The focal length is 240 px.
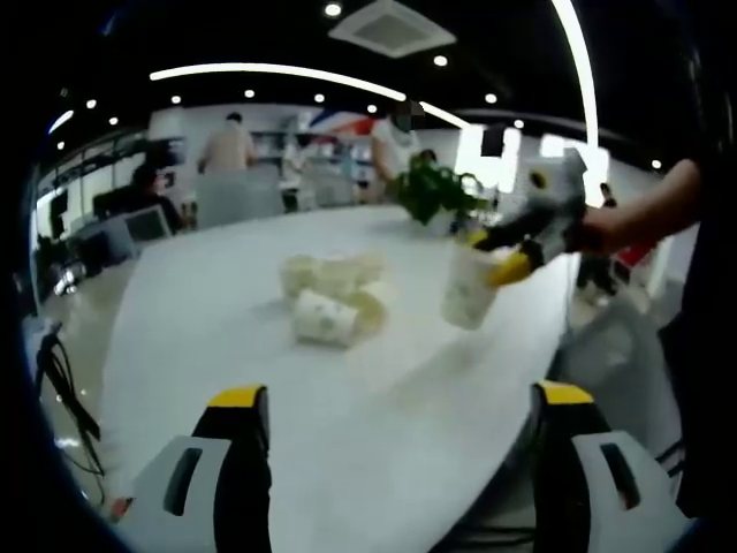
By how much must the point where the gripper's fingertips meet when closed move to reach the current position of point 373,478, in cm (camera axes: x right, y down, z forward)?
(-1.6, 13.5, 5.3)

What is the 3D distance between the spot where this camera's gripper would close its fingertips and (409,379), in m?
0.20

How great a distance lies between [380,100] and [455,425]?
21.368 ft

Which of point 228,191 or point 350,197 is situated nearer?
point 228,191

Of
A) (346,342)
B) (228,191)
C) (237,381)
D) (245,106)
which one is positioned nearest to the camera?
(237,381)

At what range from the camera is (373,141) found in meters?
1.53

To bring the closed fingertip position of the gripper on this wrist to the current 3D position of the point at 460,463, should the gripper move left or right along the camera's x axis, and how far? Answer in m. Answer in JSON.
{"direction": "right", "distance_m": 0.072}

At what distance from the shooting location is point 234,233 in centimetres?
80.6

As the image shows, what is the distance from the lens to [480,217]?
0.87 meters

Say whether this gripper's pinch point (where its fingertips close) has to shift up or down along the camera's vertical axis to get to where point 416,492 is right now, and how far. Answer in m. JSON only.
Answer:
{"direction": "down", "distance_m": 0.145}

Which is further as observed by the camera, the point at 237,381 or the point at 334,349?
the point at 334,349

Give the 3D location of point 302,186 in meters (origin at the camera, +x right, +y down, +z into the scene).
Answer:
(-1.009, -1.079, 2.453)

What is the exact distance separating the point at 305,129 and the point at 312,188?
3.01 metres

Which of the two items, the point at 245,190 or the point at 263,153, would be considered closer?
the point at 245,190

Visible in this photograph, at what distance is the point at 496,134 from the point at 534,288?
194.2 centimetres

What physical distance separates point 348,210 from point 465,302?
1.19 m

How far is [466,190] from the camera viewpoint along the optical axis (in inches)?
32.83

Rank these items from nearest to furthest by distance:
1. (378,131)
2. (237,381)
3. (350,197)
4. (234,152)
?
(237,381) < (378,131) < (234,152) < (350,197)

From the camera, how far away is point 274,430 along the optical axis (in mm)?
207

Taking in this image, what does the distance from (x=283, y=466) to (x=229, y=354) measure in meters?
0.19

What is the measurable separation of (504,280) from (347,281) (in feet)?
0.75

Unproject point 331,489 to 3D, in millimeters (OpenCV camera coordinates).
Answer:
(-57, 190, 161)

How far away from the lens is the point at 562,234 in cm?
22.2

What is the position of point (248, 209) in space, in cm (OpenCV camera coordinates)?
(-68.3, -34.8, 97.5)

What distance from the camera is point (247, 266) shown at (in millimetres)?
553

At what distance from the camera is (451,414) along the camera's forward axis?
0.26m

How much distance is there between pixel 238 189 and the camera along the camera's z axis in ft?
3.02
